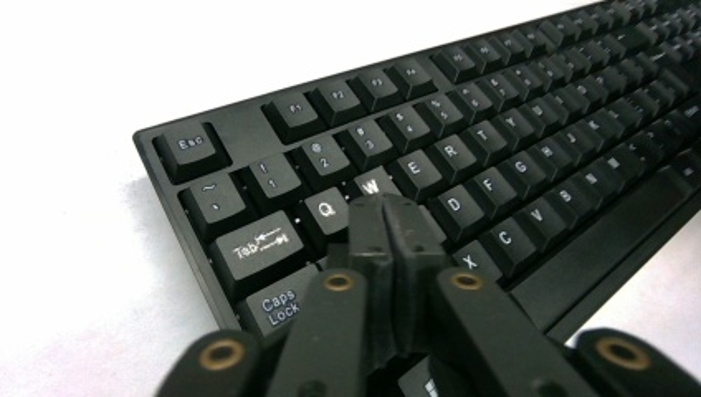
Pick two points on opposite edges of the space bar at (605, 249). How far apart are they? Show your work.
Real span ~ 1.5 cm
Endpoints: (588, 229), (616, 263)
Span in pixels = sqrt((616 - 588)**2 + (263 - 229)**2) = 44 px
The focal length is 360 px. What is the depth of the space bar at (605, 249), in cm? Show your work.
Distance = focal length * real span / span in pixels = 360 * 1.5 / 44 = 12.3 cm
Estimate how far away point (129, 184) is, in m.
0.125
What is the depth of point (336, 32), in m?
0.195
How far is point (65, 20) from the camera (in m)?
0.157
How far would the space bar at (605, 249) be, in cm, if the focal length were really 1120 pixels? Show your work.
Distance = focal length * real span / span in pixels = 1120 * 1.5 / 44 = 38.2 cm
